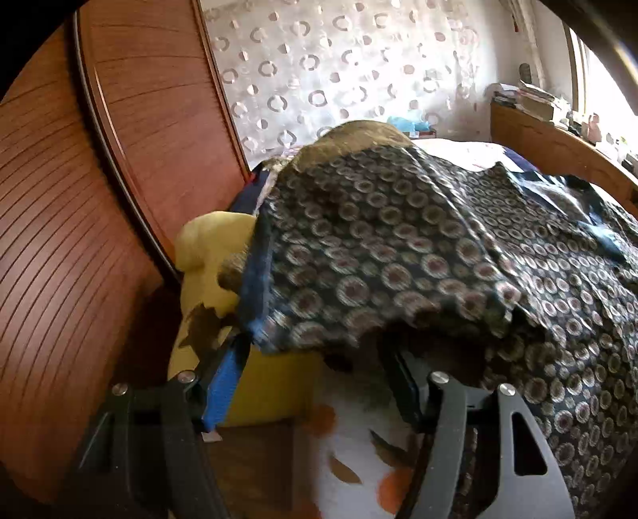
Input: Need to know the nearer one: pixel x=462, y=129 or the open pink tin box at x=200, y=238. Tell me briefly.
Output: I can't tell, because I don't see any open pink tin box.
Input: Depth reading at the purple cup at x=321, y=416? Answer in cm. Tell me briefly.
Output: This photo doesn't show any purple cup.
